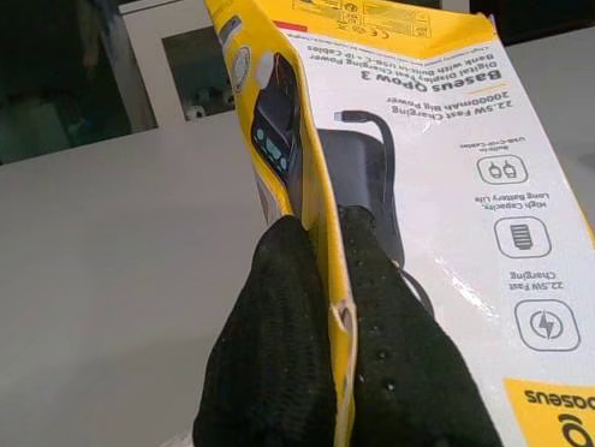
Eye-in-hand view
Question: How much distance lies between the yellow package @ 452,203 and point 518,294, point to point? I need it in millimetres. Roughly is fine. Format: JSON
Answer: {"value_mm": 31}

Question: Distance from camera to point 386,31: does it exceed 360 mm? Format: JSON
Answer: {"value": false}

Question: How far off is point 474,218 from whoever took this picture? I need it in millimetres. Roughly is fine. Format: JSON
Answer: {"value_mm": 134}

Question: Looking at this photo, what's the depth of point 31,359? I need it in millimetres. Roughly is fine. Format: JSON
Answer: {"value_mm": 262}

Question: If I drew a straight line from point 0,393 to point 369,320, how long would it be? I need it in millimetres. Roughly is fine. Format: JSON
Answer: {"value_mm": 248}

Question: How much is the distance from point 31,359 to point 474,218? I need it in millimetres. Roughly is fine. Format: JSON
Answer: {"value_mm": 243}

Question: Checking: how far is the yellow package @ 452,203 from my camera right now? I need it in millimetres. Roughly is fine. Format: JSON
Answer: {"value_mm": 138}

